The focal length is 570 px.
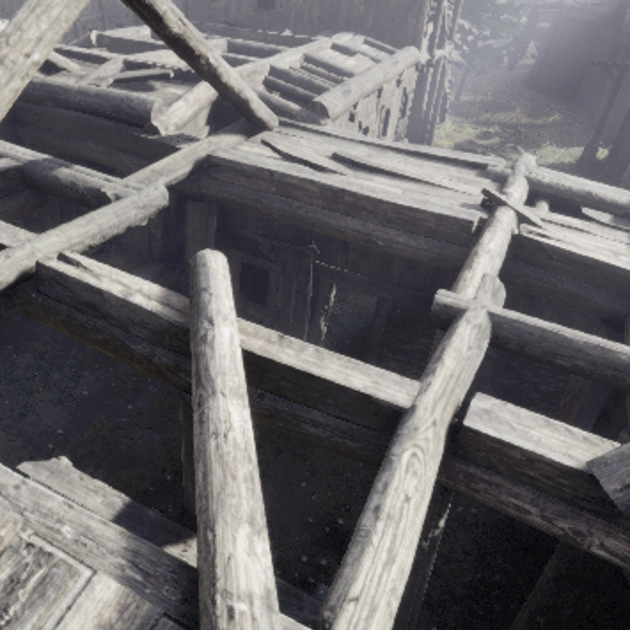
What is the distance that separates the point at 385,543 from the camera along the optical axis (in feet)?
11.9

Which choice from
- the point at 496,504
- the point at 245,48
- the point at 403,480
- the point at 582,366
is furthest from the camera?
the point at 245,48

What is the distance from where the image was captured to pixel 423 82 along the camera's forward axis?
22364 millimetres

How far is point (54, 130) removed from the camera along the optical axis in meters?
10.3

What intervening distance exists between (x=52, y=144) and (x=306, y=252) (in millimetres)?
5528

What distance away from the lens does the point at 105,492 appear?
7.18m

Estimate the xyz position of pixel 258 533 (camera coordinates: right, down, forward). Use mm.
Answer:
(-343, 1253, 3250)

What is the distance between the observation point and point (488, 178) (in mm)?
9791

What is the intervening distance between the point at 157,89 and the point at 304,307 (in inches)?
222

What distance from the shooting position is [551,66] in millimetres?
41758

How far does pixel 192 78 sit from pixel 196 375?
8.82 meters

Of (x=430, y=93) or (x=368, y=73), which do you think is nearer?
(x=368, y=73)

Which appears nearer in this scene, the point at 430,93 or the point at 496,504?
the point at 496,504

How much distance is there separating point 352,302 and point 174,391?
229 inches

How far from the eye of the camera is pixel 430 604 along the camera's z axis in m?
9.45

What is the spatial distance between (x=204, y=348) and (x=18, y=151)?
6.01 metres

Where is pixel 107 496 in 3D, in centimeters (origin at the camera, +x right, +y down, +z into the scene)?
(-273, 236, 714)

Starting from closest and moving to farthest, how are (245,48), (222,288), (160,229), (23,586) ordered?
1. (23,586)
2. (222,288)
3. (160,229)
4. (245,48)

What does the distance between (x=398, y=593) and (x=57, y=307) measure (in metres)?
4.57

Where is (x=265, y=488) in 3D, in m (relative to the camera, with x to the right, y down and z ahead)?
(-0.99, 3.27, 10.64)

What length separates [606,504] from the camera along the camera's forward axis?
4.59 m

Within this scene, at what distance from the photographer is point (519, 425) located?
488cm
